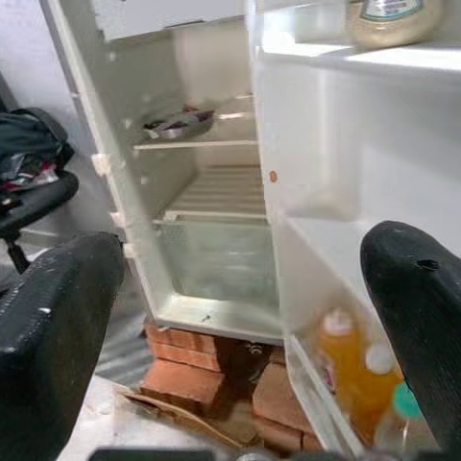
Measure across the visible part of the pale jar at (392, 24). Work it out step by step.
True size: about 5.6 cm
Opposite edges: (346, 24), (438, 24)
Apparent size = 438 - 346 = 92 px
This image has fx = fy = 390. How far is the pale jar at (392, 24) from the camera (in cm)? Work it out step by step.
Depth = focal length * true size / apparent size = 390 * 5.6 / 92 = 23.7 cm
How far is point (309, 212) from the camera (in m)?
0.50
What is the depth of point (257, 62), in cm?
43.1
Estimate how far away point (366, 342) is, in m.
0.50
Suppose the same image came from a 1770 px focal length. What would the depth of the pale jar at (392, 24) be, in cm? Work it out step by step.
Depth = focal length * true size / apparent size = 1770 * 5.6 / 92 = 107.7 cm
